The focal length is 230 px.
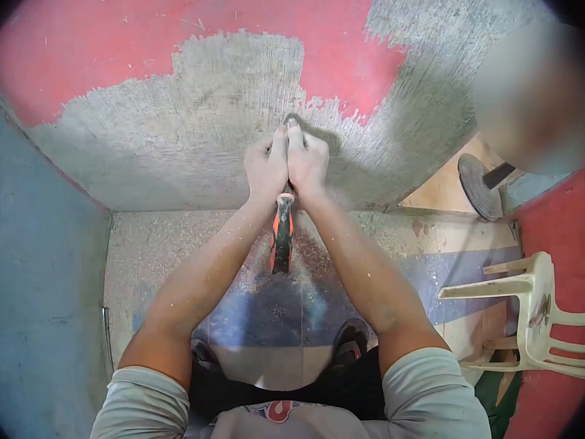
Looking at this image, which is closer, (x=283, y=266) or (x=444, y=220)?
(x=283, y=266)

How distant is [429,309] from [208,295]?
81.9cm

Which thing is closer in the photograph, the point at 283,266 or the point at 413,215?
the point at 283,266

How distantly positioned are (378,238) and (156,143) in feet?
2.499

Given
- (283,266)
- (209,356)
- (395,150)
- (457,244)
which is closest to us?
(283,266)

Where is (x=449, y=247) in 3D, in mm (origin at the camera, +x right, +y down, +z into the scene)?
(695, 115, 807)

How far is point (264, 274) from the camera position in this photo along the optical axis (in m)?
0.698

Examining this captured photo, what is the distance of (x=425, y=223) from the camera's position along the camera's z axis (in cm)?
83.1

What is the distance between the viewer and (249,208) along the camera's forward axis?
1.079ft

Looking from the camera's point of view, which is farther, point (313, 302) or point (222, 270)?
point (313, 302)

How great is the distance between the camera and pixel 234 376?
56.4 cm

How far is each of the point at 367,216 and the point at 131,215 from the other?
2.944 ft

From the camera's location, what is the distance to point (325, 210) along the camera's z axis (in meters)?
0.335

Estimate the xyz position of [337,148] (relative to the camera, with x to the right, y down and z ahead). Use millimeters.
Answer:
(97, -153, 461)

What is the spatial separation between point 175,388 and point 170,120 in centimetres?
41.5

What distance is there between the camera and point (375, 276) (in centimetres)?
29.2

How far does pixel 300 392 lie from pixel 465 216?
102.8 cm

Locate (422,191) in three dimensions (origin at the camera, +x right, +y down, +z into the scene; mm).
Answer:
(534, -121, 809)

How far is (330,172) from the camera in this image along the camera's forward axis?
22.07 inches

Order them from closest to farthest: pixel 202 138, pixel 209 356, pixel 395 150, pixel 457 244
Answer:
pixel 202 138 < pixel 395 150 < pixel 209 356 < pixel 457 244

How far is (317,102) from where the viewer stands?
339mm

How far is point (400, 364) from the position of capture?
0.633 feet

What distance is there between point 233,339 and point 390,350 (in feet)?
1.781
